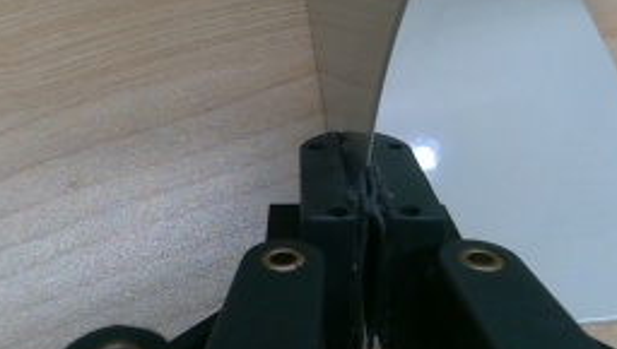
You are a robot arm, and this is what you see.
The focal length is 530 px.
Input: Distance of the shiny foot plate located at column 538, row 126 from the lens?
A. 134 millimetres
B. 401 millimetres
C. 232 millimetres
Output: A
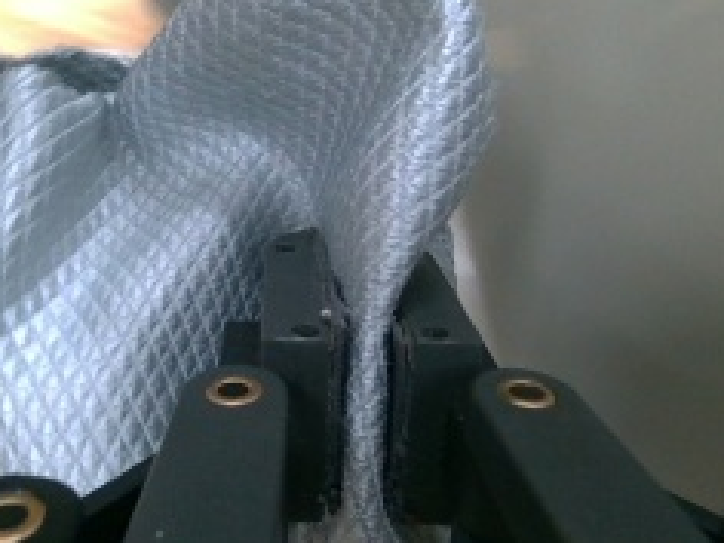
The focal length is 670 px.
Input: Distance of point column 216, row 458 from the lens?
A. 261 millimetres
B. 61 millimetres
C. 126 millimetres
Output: B
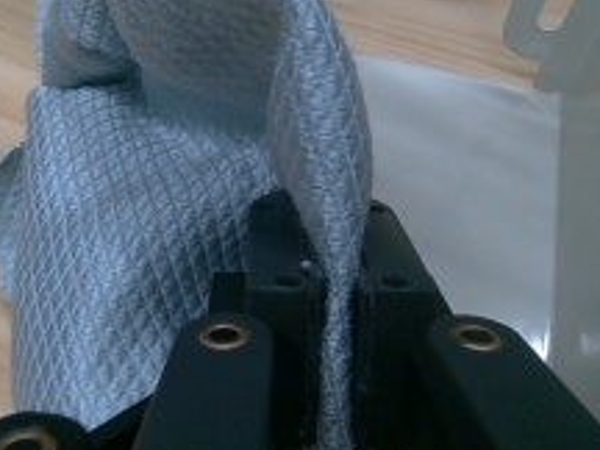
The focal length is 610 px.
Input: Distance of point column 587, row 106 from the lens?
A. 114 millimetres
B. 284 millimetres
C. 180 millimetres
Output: C
